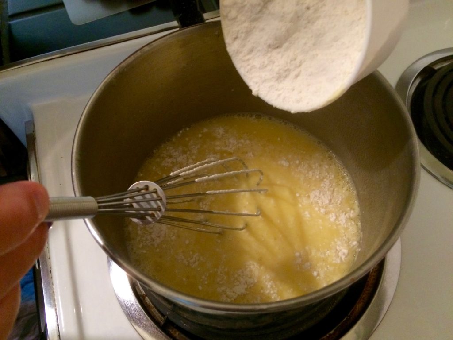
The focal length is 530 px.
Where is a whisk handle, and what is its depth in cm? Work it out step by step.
Location: (71, 208)
Edge pixels: (49, 210), (97, 205)
Apparent span = √((97 − 49)² + (210 − 205)²) = 48 px
Actual span ≈ 2.6 cm
Depth = focal length × actual span / apparent span = 530 × 2.6 / 48 = 28.7 cm
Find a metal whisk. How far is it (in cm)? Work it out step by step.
Location: (157, 199)
Edge pixels: (48, 213), (266, 190)
Apparent span = √((266 − 48)² + (213 − 190)²) = 219 px
Actual span ≈ 15.3 cm
Depth = focal length × actual span / apparent span = 530 × 15.3 / 219 = 37.0 cm
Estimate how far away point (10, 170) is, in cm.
52.8
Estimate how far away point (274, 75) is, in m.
0.405
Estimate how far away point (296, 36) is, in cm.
39.1
